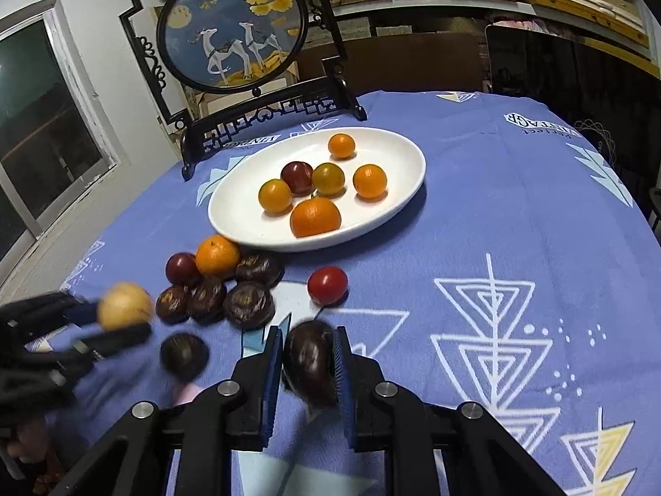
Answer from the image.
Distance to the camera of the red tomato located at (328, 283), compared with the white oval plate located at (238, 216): closer.
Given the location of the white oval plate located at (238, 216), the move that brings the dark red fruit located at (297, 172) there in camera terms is 7.1cm left, 4.7cm down and 1.7cm forward.
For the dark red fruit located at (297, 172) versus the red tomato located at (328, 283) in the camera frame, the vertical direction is up.
